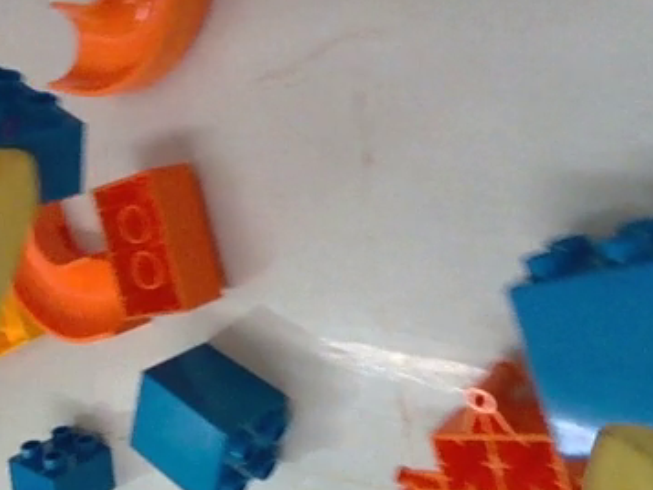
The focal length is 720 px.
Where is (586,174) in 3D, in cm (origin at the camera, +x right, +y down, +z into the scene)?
(6.1, -1.7, 17.9)

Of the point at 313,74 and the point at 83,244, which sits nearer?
the point at 313,74

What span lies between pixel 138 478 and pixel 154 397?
0.082 meters

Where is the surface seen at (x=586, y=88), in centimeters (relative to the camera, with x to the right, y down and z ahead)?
(6.0, -3.7, 17.5)

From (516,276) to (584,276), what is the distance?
0.040 meters

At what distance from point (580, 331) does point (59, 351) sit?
0.758 ft

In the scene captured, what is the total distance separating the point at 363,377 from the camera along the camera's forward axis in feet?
0.740

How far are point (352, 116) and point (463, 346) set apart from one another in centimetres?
7.1

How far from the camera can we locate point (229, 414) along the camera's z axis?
0.744ft

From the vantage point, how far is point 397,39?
19.6cm

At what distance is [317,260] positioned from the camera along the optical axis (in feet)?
0.738

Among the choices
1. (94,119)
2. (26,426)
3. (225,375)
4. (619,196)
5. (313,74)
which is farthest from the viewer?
(26,426)

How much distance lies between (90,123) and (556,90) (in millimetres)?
172

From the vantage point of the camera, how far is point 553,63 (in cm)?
17.7

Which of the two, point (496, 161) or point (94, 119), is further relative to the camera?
point (94, 119)

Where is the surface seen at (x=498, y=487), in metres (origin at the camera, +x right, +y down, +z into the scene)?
(0.040, 0.058, 0.183)

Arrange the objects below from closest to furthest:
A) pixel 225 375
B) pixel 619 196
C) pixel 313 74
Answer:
pixel 619 196
pixel 313 74
pixel 225 375

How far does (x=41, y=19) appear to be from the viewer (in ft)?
0.894

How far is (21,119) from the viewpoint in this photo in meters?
0.151

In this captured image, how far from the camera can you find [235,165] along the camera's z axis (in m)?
0.235

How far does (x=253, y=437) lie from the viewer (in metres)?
0.227

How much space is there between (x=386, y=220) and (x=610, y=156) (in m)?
0.061

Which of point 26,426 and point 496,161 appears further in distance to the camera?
point 26,426
